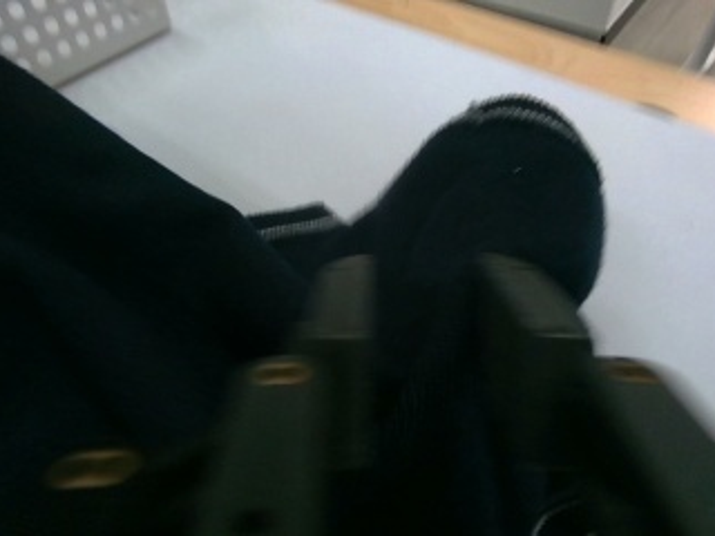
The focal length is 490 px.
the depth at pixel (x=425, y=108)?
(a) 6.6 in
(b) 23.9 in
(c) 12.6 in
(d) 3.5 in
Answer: (c) 12.6 in
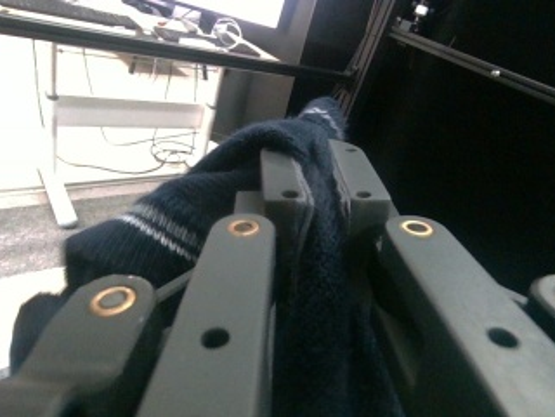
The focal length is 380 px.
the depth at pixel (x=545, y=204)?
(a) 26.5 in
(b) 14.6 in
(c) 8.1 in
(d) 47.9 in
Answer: (d) 47.9 in
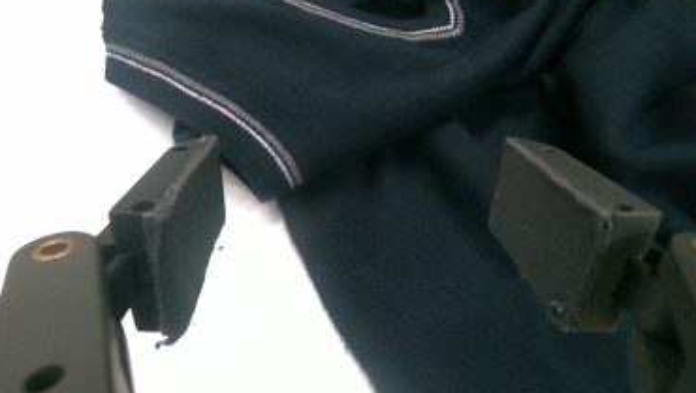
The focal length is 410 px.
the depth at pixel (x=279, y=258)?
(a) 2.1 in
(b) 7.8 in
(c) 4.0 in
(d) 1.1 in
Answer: (b) 7.8 in
